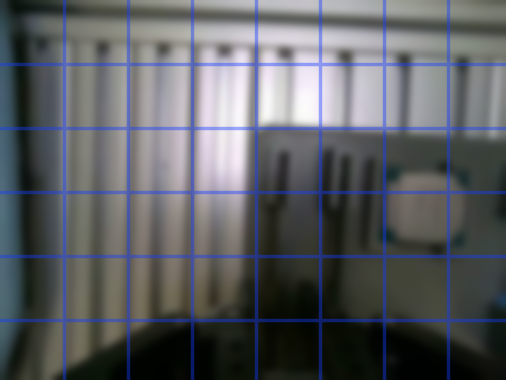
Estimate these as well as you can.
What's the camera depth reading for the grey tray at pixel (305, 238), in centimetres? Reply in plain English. Maybe 20.1 centimetres.
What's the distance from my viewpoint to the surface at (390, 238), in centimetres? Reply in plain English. Approximately 19.0 centimetres.
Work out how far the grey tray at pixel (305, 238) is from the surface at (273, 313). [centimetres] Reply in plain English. Just about 5.3 centimetres.
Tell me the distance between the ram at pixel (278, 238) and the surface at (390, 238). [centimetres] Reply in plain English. Roughly 6.9 centimetres in a straight line.
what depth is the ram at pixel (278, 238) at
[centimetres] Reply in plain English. Depth: 19.8 centimetres.
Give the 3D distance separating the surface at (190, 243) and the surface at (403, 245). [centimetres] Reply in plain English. Straight line: 13.9 centimetres.
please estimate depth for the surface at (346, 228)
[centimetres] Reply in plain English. Close to 20.0 centimetres.
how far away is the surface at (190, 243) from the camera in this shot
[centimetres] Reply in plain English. It's 20.9 centimetres away.
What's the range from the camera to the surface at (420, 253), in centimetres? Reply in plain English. Close to 20.1 centimetres.
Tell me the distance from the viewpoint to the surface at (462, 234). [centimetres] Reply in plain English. 19.0 centimetres or so.
